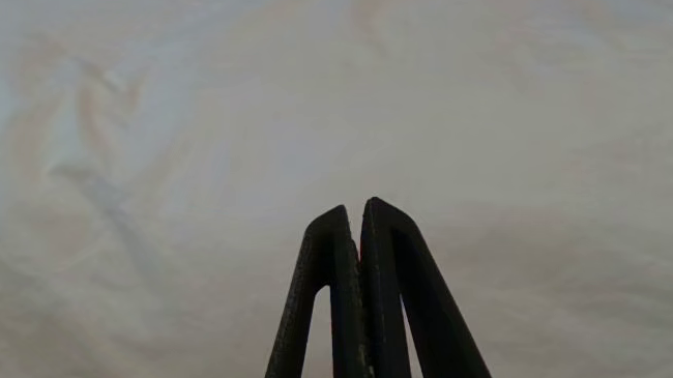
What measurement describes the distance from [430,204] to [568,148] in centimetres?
8.5

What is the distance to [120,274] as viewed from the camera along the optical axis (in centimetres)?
36.7

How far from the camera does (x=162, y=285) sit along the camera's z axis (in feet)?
1.19

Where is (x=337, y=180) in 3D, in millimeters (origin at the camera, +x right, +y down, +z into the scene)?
(0, -4, 373)

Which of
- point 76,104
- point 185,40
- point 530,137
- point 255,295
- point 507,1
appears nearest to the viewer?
point 255,295

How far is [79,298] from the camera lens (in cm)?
36.8

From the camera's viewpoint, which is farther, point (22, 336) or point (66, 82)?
point (66, 82)

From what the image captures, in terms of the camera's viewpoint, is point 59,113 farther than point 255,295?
Yes

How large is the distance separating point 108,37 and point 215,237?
0.672ft

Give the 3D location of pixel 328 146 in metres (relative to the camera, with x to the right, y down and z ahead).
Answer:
(-0.005, -0.023, 0.389)

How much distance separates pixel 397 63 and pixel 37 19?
0.884 ft

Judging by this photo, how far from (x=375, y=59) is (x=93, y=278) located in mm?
225

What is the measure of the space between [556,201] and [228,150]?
18.3 centimetres

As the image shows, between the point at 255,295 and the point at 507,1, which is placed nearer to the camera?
the point at 255,295

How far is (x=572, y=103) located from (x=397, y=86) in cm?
10.2

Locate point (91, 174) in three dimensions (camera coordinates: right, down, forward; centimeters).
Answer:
(-14.3, -0.8, 38.9)

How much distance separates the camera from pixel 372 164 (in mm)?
378

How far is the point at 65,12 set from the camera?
20.31 inches

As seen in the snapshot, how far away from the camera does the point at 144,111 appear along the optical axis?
0.42 metres

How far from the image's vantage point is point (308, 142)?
0.39 meters

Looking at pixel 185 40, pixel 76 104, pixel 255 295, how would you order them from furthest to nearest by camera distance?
pixel 185 40 > pixel 76 104 > pixel 255 295

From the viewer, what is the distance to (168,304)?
0.36 m

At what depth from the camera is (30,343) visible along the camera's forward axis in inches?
14.66
